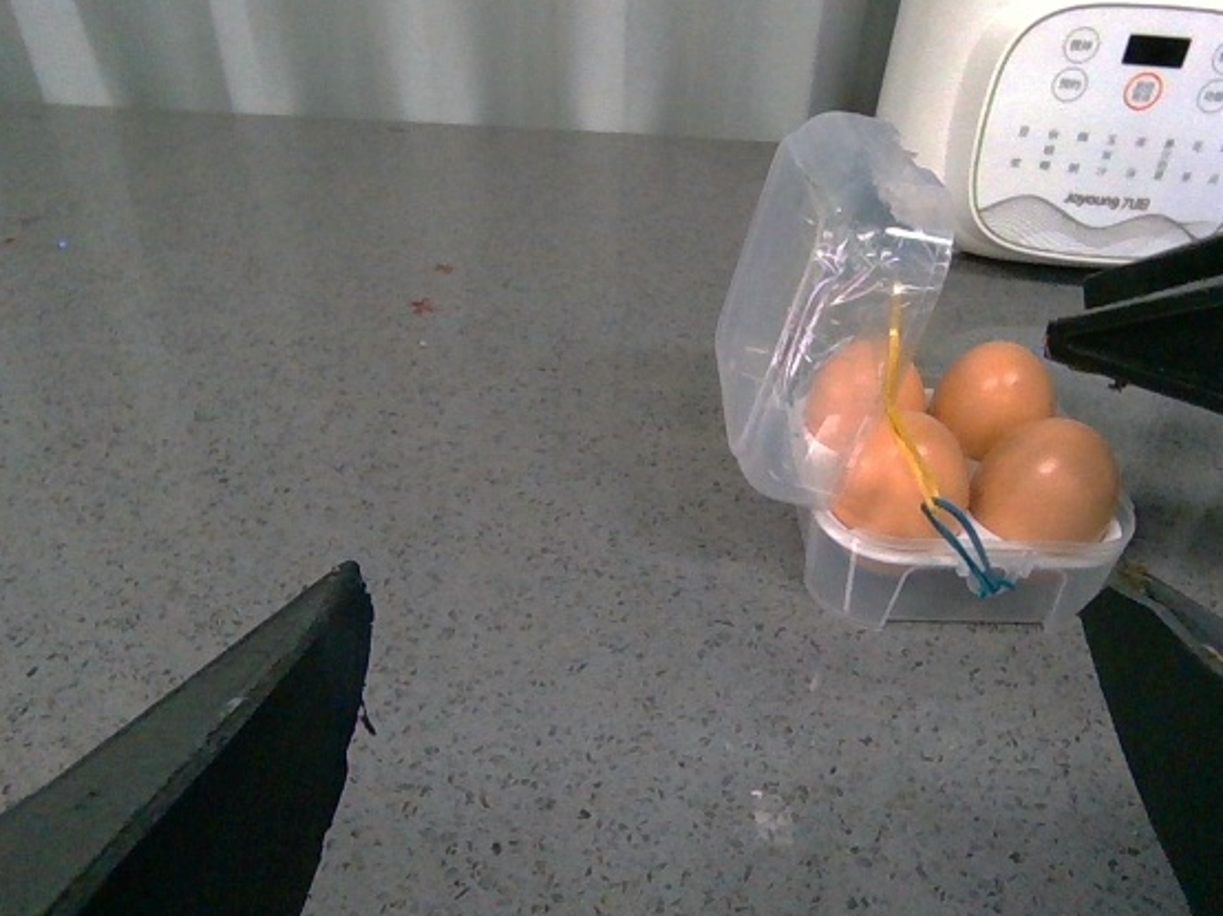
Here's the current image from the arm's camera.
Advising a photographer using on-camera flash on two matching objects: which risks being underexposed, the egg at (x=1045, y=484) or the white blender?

The white blender

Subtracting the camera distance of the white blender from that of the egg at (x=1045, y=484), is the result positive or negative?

Negative

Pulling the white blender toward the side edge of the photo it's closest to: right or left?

Right

